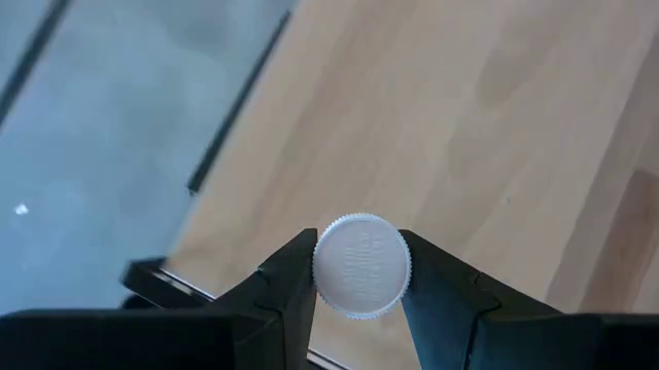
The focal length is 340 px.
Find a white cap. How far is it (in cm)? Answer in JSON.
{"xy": [362, 263], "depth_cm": 8.0}
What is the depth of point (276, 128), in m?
0.191
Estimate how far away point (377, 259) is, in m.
0.080
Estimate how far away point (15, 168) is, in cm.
83.0
